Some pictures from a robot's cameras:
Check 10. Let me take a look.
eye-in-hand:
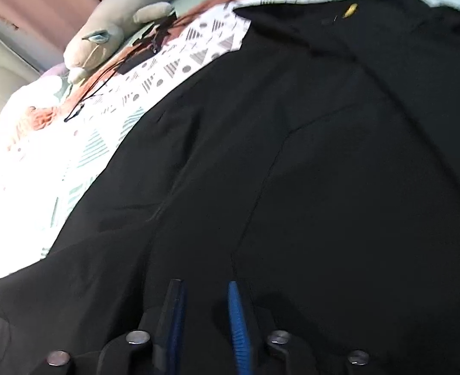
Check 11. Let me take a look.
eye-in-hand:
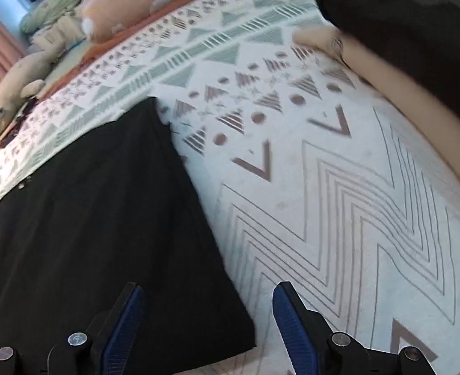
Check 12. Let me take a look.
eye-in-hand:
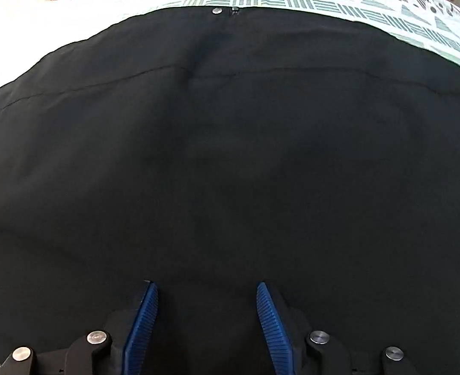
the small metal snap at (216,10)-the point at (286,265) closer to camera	The point at (286,265)
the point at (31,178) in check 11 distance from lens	0.391 m
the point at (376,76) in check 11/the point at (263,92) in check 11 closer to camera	The point at (376,76) in check 11
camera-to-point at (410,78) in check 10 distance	0.158 m
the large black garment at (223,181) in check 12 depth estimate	0.146 m
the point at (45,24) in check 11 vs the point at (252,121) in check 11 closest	The point at (252,121) in check 11
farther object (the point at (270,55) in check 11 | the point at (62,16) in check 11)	The point at (62,16) in check 11
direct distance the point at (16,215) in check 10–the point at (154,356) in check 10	0.548 m
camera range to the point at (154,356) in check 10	0.068 m
